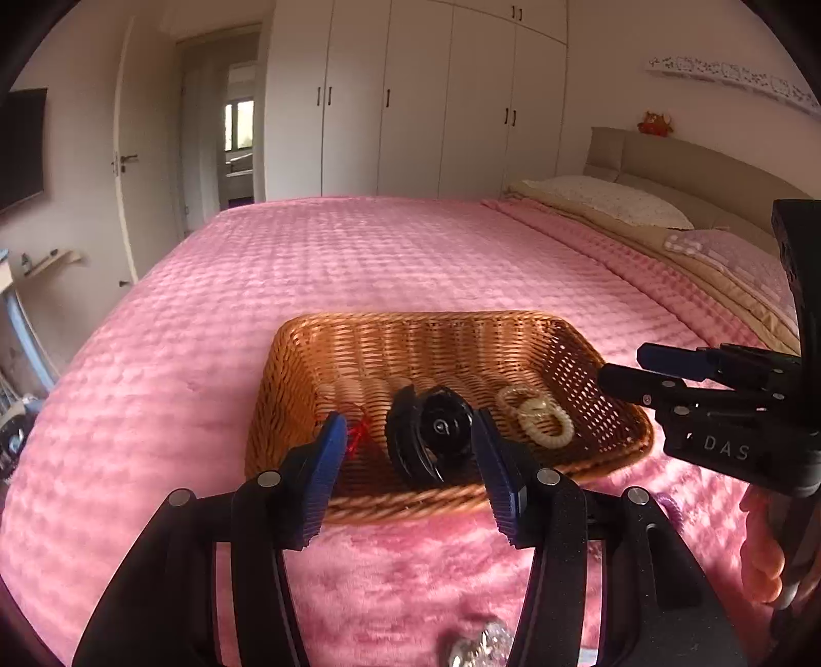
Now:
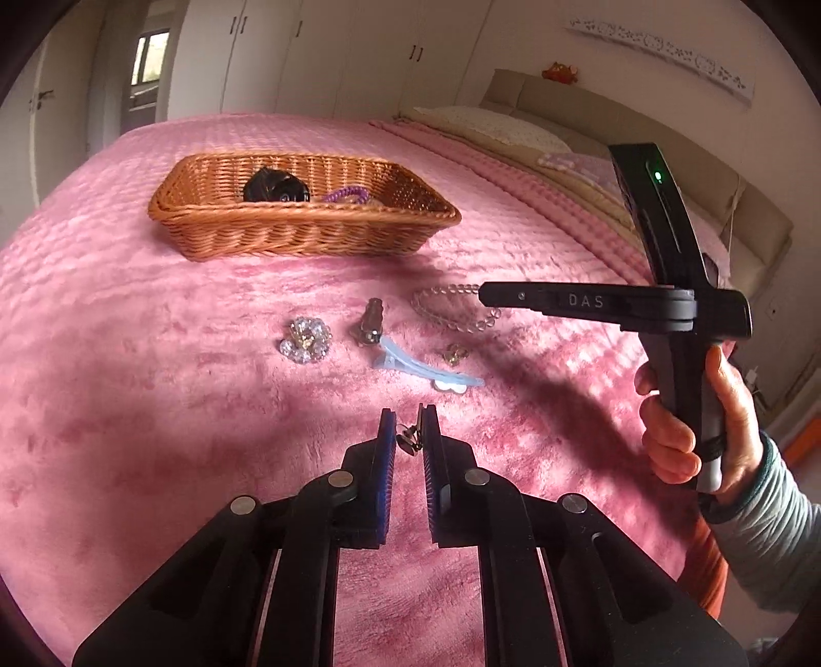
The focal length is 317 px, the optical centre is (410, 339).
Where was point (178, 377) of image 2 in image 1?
out of view
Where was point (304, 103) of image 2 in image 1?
[407, 178]
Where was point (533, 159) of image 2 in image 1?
[660, 242]
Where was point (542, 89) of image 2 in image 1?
[643, 147]
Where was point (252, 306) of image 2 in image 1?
[414, 601]
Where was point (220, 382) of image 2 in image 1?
out of view
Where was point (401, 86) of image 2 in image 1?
[502, 155]
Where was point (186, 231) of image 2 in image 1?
hidden
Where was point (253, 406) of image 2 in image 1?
out of view
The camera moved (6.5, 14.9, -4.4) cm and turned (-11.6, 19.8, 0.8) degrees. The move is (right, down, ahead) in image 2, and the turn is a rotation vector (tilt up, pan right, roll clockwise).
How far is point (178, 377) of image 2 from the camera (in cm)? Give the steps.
Same point in image 1: out of view, so can't triangulate
Depth by eye ≈ 14.5 cm
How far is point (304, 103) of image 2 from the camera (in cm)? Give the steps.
Same point in image 1: (407, 178)
Lens distortion: too large to triangulate
Depth by eye ≈ 153.7 cm
